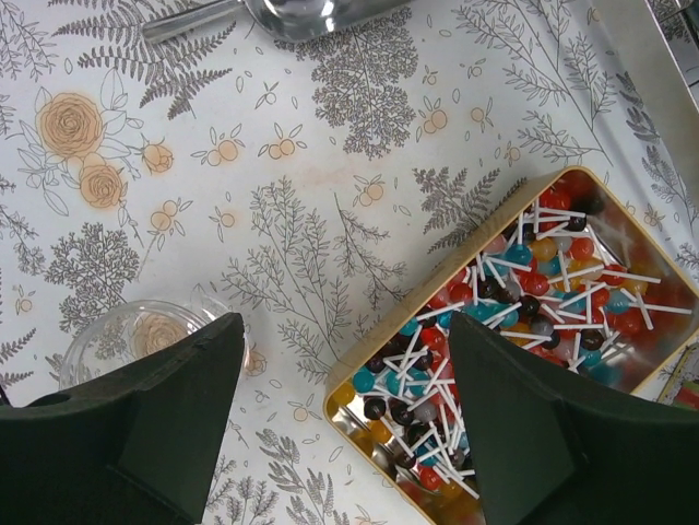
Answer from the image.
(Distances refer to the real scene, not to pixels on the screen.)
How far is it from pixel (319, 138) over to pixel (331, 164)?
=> roughly 2cm
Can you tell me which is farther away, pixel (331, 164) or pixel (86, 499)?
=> Pixel (331, 164) is the farther one.
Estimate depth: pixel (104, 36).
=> I'd say 26cm.
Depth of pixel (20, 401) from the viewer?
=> 27cm, roughly.
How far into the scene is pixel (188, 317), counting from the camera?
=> I'd estimate 27cm.
